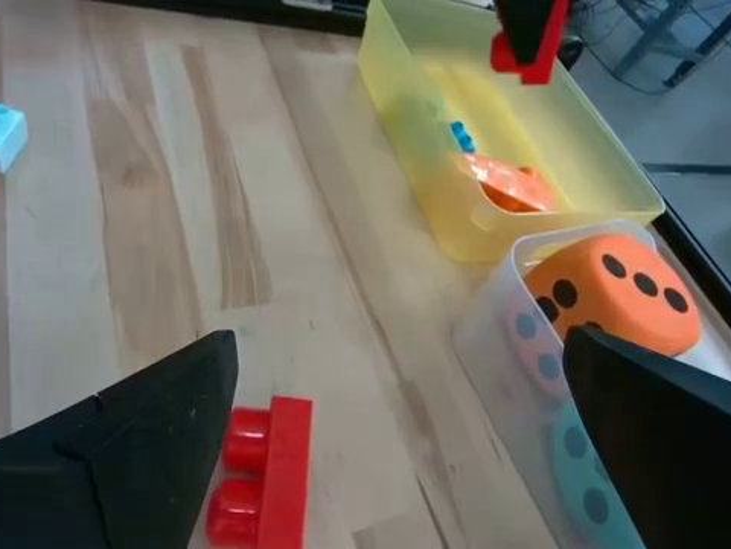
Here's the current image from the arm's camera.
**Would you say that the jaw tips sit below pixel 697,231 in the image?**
yes

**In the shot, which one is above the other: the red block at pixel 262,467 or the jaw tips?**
the jaw tips

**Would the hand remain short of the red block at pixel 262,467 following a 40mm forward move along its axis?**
yes

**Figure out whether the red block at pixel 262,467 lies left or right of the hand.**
left

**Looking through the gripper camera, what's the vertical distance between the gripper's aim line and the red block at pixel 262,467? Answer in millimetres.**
down: 99mm

